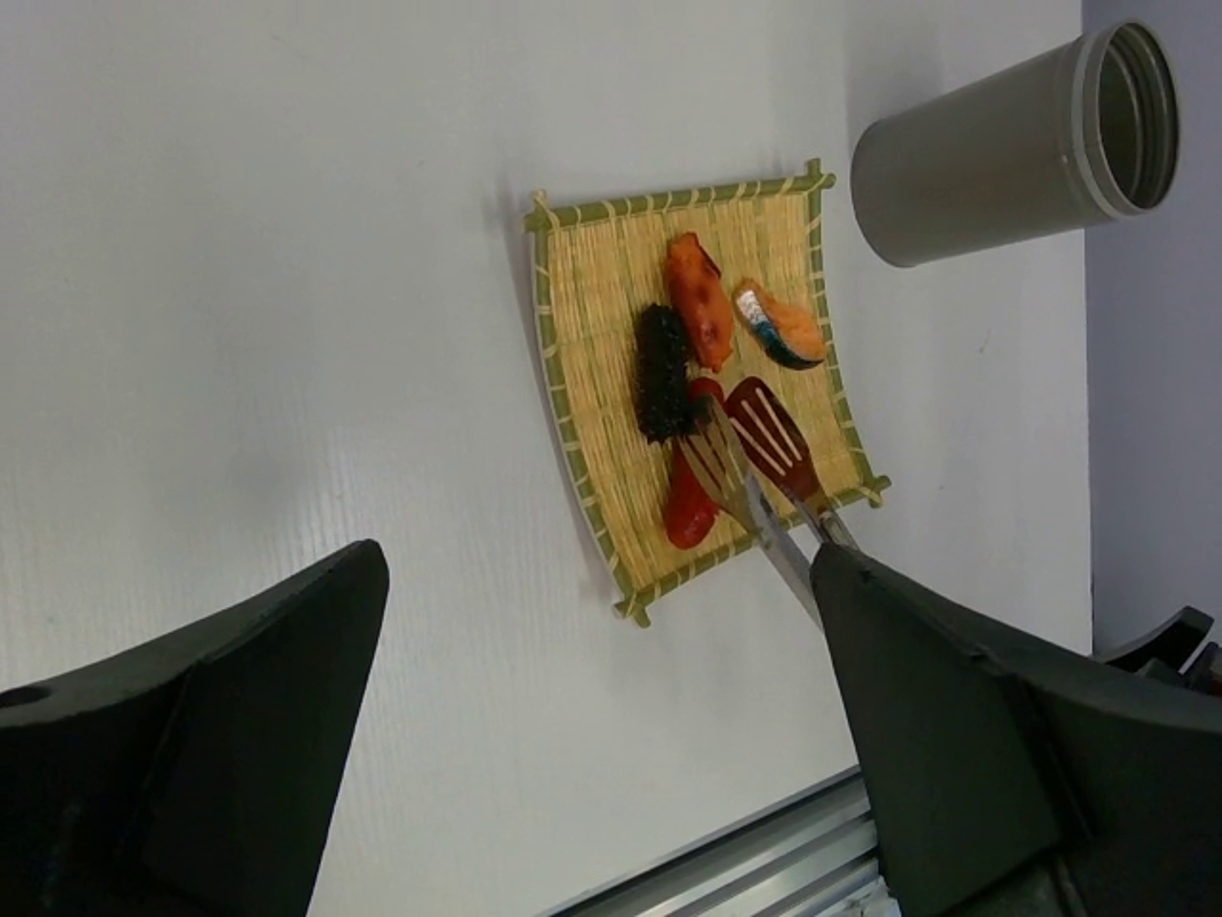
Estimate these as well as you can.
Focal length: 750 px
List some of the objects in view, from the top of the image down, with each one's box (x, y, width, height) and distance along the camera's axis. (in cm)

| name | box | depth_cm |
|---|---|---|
| grey cylindrical container | [852, 21, 328, 245] | 38.7 |
| woven bamboo mat | [525, 160, 365, 467] | 38.7 |
| orange sausage | [664, 233, 69, 140] | 40.4 |
| red chili pepper | [664, 376, 60, 174] | 40.5 |

